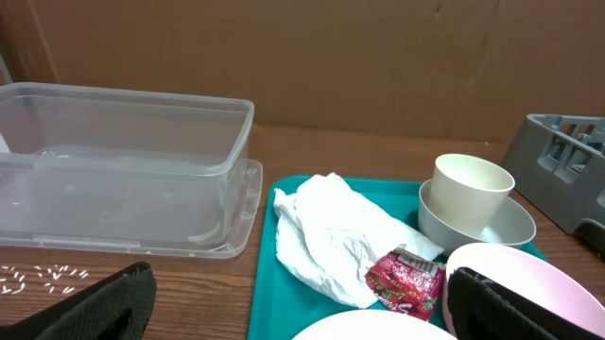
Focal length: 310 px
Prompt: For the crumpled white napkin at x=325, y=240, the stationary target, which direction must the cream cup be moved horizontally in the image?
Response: Left.

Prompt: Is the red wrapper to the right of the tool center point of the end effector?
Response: Yes.

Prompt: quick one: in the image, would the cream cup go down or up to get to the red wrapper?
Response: Down.

